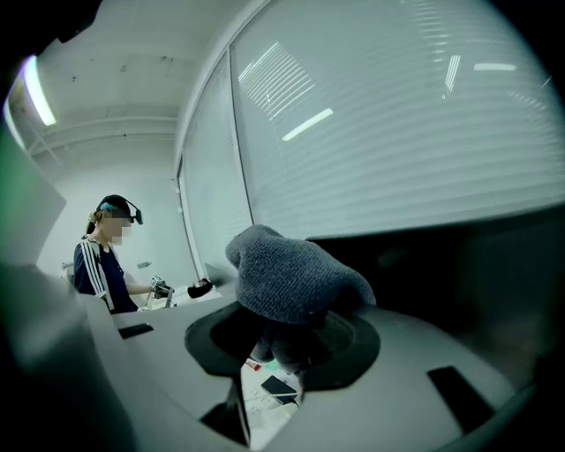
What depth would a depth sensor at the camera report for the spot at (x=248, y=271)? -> It's about 67 millimetres away.
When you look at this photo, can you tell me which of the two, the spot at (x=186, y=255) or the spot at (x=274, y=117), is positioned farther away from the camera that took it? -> The spot at (x=186, y=255) is farther.
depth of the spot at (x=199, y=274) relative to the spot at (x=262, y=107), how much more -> Around 1670 millimetres deeper.
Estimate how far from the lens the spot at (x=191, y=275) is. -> It's about 2007 millimetres away.
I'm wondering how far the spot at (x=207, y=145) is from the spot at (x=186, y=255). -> Somewhere around 2085 millimetres.
